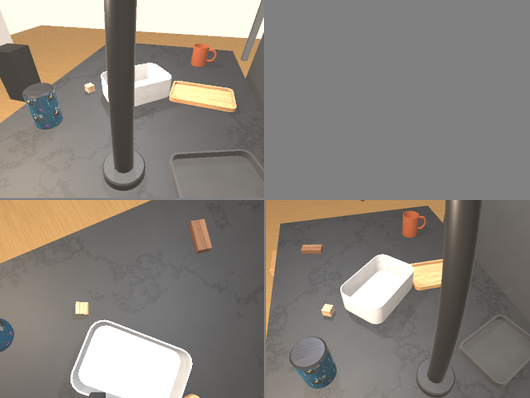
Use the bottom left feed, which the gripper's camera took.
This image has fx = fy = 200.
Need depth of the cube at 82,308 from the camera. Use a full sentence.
The depth of the cube at 82,308 is 44.2 cm.
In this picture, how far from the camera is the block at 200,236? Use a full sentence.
The distance from the camera to the block at 200,236 is 51.5 cm.
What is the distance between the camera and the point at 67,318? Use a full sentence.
The z-distance from the camera to the point at 67,318 is 46.0 cm.
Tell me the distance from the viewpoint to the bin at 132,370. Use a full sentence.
From where the picture was taken, the bin at 132,370 is about 43.9 cm away.
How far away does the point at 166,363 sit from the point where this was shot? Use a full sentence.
The camera sees the point at 166,363 at a depth of 44.8 cm.
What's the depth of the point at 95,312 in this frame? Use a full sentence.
The point at 95,312 lies at roughly 46.7 cm from the camera.
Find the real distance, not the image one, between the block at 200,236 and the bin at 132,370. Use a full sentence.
Going straight from the block at 200,236 to the bin at 132,370 covers 35.7 cm.
